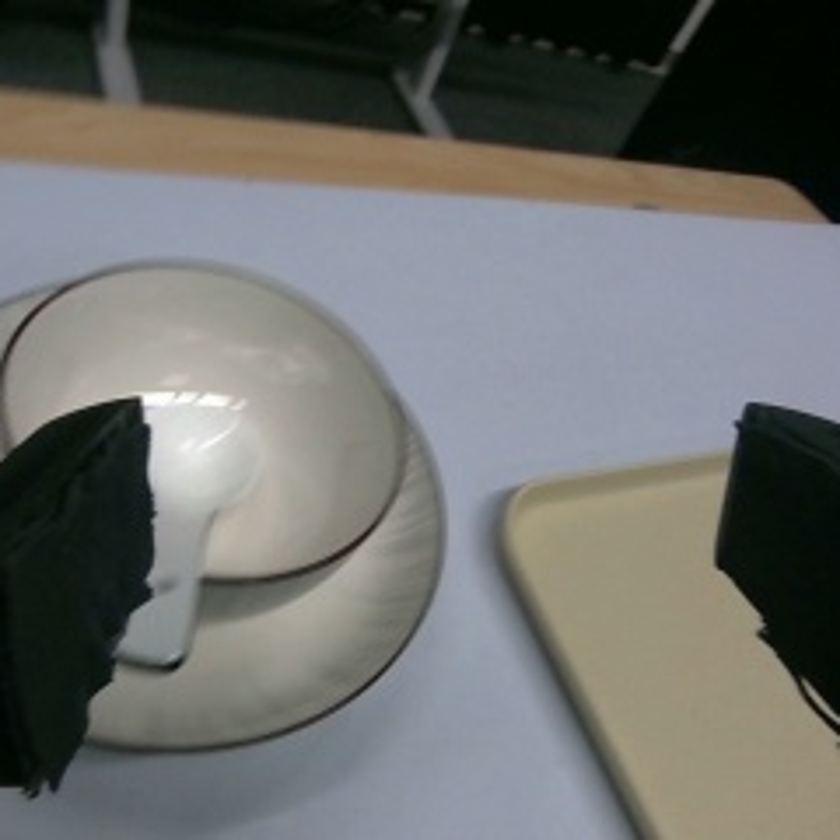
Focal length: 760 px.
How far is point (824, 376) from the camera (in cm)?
48.8
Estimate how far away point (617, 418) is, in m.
0.388
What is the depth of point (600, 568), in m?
0.317
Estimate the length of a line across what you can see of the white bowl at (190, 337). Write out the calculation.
True size ≈ 11.6 cm
Opposite edges: (54, 298), (376, 522)
Size in pixels = sqrt((376 - 54)^2 + (522 - 298)^2) = 392 px
